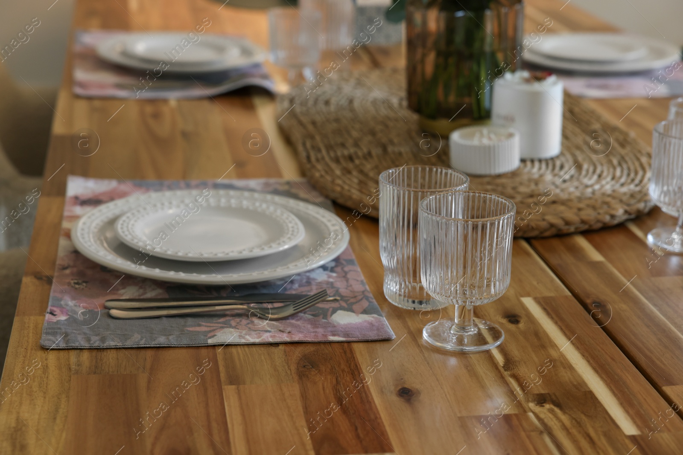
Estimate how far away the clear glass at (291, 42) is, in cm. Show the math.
Edge pixels: (294, 9), (294, 85)
Actual size ≈ 11.4 cm
Size in the image = 85 - 9 = 76 px
Focal length ≈ 1540 px
Depth = focal length * actual size / size in the image = 1540 * 11.4 / 76 = 231.0 cm
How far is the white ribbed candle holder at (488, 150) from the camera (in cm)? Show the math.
Edge pixels: (449, 150), (519, 150)
Actual size ≈ 8.5 cm
Size in the image = 519 - 449 = 70 px
Depth = focal length * actual size / size in the image = 1540 * 8.5 / 70 = 187.0 cm
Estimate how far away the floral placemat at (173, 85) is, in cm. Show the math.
Edge pixels: (72, 73), (275, 82)
Actual size ≈ 29.7 cm
Size in the image = sqrt((275 - 72)^2 + (82 - 73)^2) = 203 px
Depth = focal length * actual size / size in the image = 1540 * 29.7 / 203 = 225.3 cm
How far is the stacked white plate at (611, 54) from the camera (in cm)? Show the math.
Edge pixels: (523, 52), (679, 52)
Actual size ≈ 23.9 cm
Size in the image = 679 - 523 = 156 px
Depth = focal length * actual size / size in the image = 1540 * 23.9 / 156 = 235.9 cm
